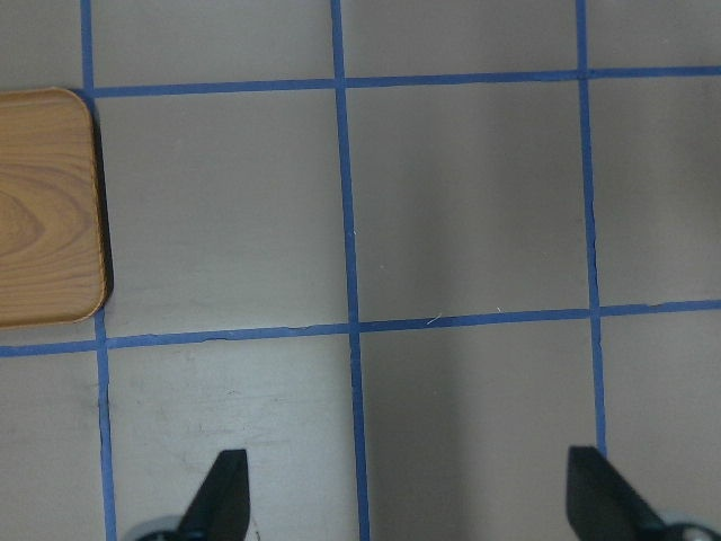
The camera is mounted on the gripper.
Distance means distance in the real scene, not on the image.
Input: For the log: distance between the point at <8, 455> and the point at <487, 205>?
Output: around 52 centimetres
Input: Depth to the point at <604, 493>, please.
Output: around 12 centimetres
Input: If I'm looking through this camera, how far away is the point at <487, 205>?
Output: around 52 centimetres
